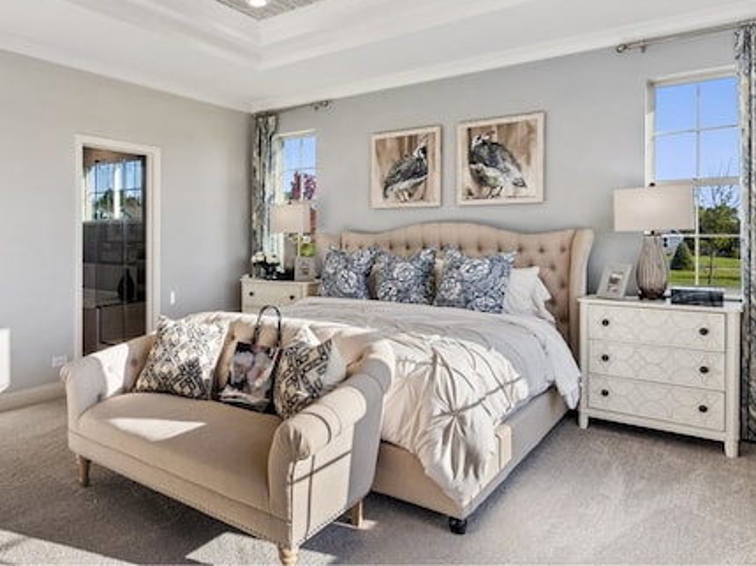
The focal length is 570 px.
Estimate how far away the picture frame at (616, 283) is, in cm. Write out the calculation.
Endpoints: (596, 294), (630, 265)
Actual span ≈ 29.8 cm
Span in pixels = √((630 - 596)² + (294 - 265)²) = 45 px
Depth = focal length · actual span / span in pixels = 570 · 29.8 / 45 = 377.5 cm
